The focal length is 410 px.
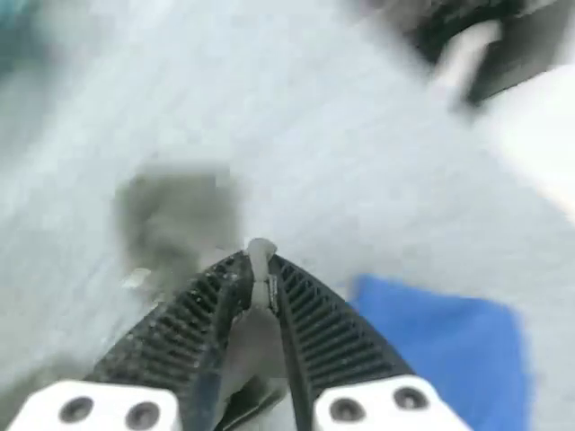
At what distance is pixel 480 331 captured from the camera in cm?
35.2

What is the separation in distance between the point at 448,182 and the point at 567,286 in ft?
0.556

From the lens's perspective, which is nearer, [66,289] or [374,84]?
[66,289]

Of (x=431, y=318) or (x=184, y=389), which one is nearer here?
(x=184, y=389)

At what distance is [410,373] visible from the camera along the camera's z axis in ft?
0.277

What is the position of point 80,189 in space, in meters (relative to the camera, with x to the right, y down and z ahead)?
(-0.144, -0.015, 0.291)

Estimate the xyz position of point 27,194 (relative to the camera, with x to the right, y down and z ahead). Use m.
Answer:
(-0.175, -0.011, 0.281)

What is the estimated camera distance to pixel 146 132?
1.018 ft

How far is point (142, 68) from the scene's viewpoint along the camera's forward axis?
0.316 m

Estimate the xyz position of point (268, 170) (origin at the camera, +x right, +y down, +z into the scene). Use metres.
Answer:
(-0.012, -0.033, 0.335)

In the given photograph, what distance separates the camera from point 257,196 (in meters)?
0.329

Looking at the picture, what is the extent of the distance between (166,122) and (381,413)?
28.5 centimetres

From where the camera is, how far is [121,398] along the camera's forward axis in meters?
0.074

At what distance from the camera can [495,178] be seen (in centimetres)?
40.4

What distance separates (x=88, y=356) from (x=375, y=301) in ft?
0.710

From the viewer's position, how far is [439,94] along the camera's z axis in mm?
397

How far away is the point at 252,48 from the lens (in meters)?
0.345

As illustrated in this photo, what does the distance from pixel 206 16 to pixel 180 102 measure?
7.8cm

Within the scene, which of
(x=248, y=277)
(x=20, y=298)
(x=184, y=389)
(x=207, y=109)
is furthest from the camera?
(x=207, y=109)

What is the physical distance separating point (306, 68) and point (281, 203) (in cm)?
12.2

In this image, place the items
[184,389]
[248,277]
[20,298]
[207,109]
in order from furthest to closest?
[207,109] > [20,298] > [248,277] > [184,389]

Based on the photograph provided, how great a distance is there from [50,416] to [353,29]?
1.254 feet

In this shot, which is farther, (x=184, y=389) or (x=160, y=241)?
(x=160, y=241)
